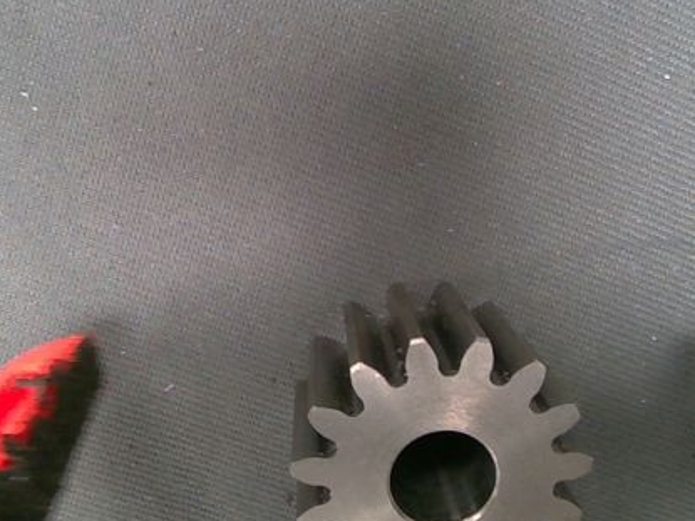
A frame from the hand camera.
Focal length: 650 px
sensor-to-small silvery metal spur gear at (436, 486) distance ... 9.5 cm
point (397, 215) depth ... 10.4 cm
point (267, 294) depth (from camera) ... 10.6 cm
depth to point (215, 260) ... 10.4 cm
